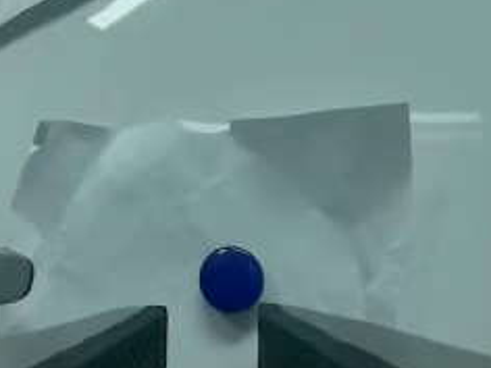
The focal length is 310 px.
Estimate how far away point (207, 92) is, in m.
0.171
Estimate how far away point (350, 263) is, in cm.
12.4
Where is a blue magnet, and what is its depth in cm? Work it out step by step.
Location: (231, 275)
Edges: (200, 279), (263, 279)
Size in the image = 263 - 200 = 63 px
Actual size ≈ 2.8 cm
Distance from the camera = focal length × actual size / size in the image = 310 × 2.8 / 63 = 13.8 cm
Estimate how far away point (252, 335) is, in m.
0.128
